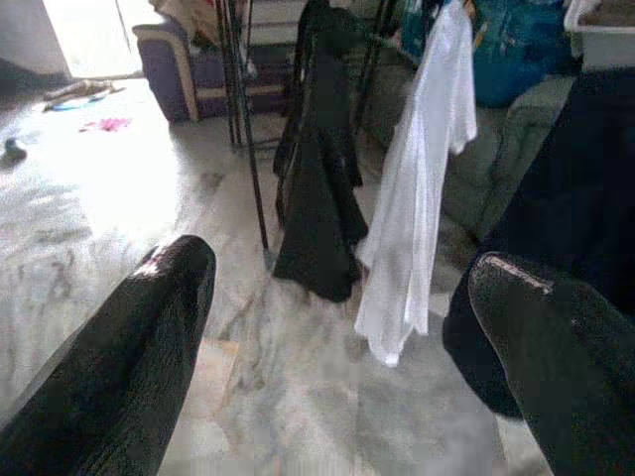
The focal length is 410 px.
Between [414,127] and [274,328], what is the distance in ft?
2.034

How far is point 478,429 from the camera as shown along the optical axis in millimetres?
837

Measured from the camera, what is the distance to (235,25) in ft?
3.500

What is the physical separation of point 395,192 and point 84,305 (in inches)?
35.55

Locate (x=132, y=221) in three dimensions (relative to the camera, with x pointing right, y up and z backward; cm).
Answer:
(-65.3, 4.8, -137.7)

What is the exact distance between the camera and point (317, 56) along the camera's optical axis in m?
0.549

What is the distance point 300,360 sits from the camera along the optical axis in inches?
37.56

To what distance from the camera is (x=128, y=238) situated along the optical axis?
130.5 centimetres

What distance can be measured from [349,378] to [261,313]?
0.289 m

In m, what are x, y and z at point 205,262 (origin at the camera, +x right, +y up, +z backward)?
(-0.027, -0.006, -0.092)

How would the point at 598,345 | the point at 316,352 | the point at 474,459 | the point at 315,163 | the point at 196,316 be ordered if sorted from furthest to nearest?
1. the point at 316,352
2. the point at 474,459
3. the point at 315,163
4. the point at 196,316
5. the point at 598,345

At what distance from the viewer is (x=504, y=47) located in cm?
100.9

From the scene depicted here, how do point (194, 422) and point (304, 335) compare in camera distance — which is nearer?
point (194, 422)

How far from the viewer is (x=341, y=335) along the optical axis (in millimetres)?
1010

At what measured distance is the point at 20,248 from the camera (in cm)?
126.9

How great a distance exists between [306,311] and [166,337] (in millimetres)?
1013

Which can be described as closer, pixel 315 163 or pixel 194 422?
pixel 315 163
